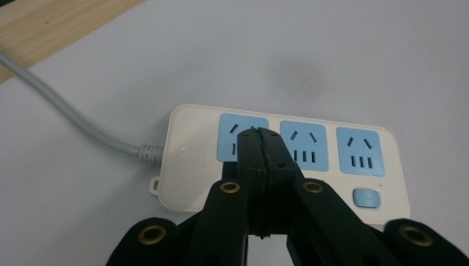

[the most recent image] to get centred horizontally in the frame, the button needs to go left.
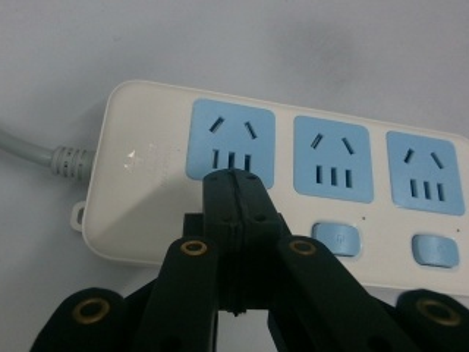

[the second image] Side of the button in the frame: right.
